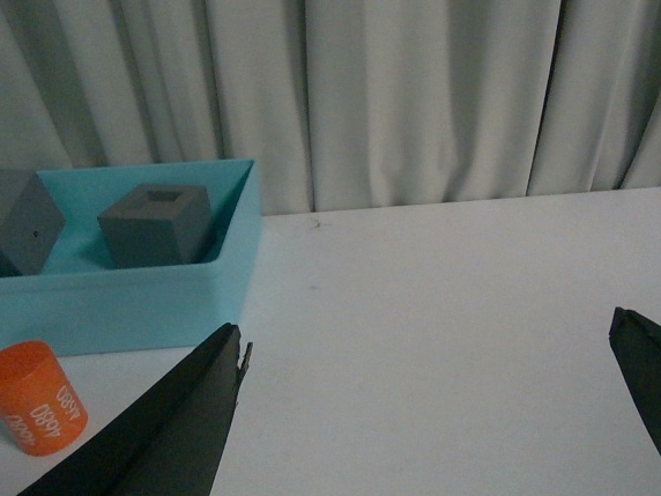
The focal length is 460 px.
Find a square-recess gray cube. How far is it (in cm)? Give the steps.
Position in the image: (160, 224)
Edges: (101, 227), (212, 221)
Apparent span = √((212 − 101)² + (227 − 221)²) = 111 px
Real span ≈ 12.6 cm
Distance from the camera = focal length × real span / apparent span = 460 × 12.6 / 111 = 52.2 cm
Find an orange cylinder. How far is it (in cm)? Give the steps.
Position in the image: (42, 412)
Edges: (6, 348), (62, 448)
Apparent span = √((62 − 6)² + (448 − 348)²) = 115 px
Real span ≈ 9.1 cm
Distance from the camera = focal length × real span / apparent span = 460 × 9.1 / 115 = 36.4 cm
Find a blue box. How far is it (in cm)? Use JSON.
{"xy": [124, 319], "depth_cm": 42.8}
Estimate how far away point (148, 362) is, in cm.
44.6
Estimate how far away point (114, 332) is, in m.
0.436
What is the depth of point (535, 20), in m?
0.550
